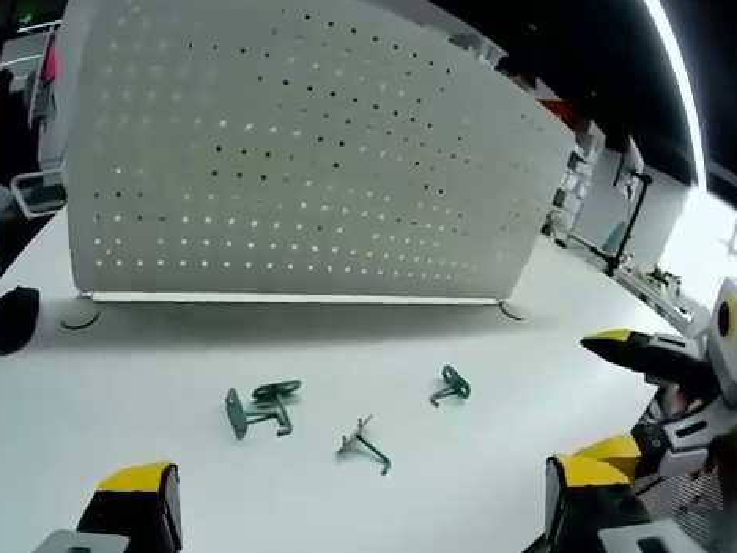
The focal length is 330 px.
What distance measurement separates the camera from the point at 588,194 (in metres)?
4.027

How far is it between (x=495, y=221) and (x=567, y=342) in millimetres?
292

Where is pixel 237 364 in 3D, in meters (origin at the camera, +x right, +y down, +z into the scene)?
(-0.126, 0.082, 0.293)

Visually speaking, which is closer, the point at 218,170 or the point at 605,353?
the point at 605,353

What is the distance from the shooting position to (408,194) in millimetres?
416

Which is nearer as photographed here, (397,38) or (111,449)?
(111,449)

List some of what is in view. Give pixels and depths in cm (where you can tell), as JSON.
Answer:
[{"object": "white perforated mounting plate", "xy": [311, 142], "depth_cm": 33.1}, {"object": "white table", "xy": [59, 441]}]

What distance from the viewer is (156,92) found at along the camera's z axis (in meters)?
0.234

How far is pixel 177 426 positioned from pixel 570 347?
25.26 inches

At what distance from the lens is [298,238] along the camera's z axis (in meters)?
0.383

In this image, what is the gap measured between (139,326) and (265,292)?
160mm

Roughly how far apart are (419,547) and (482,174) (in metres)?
0.454

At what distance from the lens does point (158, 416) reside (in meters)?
0.209

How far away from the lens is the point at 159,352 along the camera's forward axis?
0.886 feet

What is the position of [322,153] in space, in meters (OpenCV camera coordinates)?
(-0.049, -0.134, 0.343)

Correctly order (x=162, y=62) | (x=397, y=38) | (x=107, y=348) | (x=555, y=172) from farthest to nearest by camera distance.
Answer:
(x=555, y=172) → (x=397, y=38) → (x=107, y=348) → (x=162, y=62)

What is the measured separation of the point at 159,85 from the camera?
0.232 metres

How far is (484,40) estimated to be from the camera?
2.359 metres
